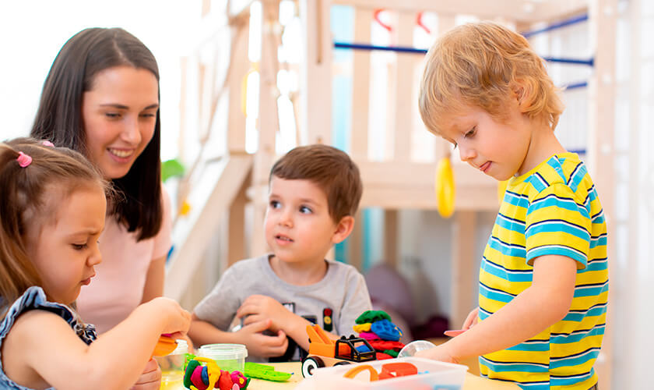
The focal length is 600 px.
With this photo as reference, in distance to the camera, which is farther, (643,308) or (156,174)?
(643,308)

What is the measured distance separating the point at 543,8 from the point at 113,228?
198 centimetres

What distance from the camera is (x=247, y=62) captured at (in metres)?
2.55

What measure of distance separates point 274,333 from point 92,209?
507 mm

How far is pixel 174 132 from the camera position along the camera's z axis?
3604 millimetres

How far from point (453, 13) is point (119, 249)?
65.4 inches

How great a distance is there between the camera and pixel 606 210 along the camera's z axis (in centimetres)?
195

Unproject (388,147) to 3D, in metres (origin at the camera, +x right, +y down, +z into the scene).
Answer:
(0.27, -0.21, 2.59)

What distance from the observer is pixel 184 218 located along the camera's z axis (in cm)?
252

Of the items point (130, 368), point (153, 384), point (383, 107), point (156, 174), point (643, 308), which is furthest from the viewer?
point (383, 107)

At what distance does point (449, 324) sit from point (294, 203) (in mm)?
1876

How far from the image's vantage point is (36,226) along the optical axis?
27.1 inches

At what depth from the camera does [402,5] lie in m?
2.29

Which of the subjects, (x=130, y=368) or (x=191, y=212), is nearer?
(x=130, y=368)

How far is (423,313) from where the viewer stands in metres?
3.25

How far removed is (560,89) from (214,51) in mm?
1989

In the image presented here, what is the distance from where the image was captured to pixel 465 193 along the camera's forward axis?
7.59 ft

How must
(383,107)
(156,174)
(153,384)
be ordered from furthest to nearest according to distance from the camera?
1. (383,107)
2. (156,174)
3. (153,384)

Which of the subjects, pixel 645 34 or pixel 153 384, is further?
pixel 645 34

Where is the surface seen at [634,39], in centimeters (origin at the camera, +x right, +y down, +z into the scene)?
(108, -54, 211)

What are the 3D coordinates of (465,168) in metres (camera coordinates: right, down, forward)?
(0.53, -0.10, 2.30)

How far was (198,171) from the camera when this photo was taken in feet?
9.62

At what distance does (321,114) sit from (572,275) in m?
1.19
